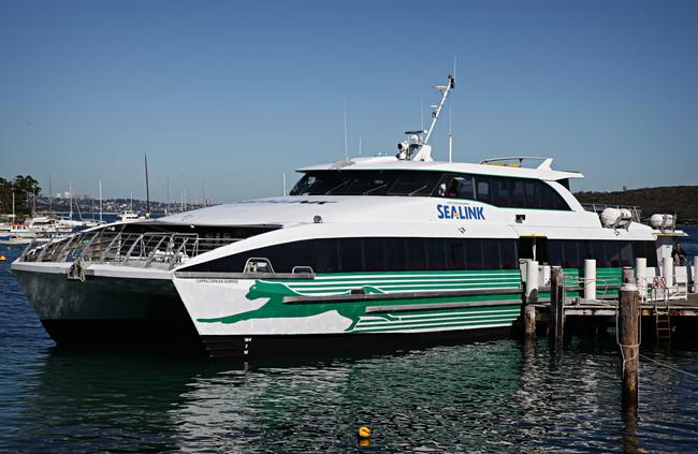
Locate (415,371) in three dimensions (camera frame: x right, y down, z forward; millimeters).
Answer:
(1363, 2992, 17453)

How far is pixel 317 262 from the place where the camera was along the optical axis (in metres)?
17.8

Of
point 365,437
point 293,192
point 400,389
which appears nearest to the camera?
point 365,437

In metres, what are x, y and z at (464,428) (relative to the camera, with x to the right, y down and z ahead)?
(1.87, 3.27, 13.72)

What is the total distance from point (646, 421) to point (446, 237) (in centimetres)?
716

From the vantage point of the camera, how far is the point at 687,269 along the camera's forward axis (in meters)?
26.3

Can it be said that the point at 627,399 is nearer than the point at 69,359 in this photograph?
Yes

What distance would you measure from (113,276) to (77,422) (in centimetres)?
340

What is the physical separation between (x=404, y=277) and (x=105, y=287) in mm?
6539

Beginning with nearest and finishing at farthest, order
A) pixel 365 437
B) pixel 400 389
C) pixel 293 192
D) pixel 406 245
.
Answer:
1. pixel 365 437
2. pixel 400 389
3. pixel 406 245
4. pixel 293 192

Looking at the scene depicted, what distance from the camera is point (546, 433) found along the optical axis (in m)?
13.6

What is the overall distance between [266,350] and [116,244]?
15.1 feet

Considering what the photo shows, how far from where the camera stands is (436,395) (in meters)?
15.7

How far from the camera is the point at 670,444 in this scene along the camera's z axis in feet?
43.1

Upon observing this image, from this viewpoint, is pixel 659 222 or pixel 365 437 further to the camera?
pixel 659 222

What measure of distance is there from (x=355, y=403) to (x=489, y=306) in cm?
696

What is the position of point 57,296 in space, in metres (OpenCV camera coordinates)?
(-6.17, 1.48, 17.91)

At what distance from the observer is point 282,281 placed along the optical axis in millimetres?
17062

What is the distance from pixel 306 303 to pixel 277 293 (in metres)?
0.77

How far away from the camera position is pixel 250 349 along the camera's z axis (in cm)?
1727

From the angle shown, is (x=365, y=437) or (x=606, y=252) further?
(x=606, y=252)

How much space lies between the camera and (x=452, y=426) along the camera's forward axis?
45.2ft

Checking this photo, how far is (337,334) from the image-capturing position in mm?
18172
